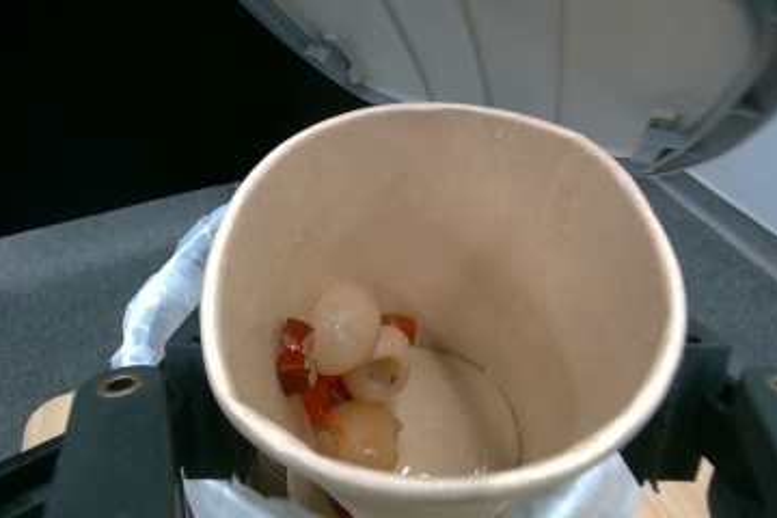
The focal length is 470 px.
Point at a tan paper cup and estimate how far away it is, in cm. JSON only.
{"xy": [456, 206], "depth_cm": 12.0}
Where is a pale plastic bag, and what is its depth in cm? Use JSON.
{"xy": [141, 350], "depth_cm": 17.3}
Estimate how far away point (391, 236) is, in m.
0.132
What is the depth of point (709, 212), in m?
1.496
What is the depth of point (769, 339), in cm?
117.9
